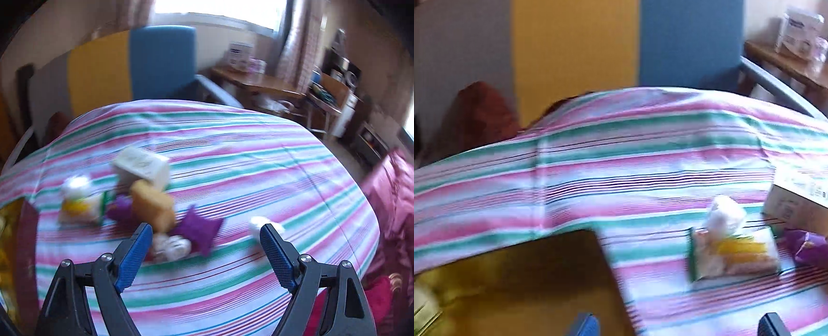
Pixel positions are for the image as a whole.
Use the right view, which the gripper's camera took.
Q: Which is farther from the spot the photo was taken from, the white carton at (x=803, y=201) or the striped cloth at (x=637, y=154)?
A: The striped cloth is further away.
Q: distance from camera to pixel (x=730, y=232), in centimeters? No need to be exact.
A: About 27 centimeters from the camera.
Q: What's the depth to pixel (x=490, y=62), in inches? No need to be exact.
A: I'd estimate 31 inches.
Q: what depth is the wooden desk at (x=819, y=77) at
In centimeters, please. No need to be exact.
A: Roughly 87 centimeters.
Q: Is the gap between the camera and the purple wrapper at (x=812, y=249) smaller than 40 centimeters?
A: yes
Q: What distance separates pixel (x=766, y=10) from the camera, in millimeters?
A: Approximately 1120 millimeters.
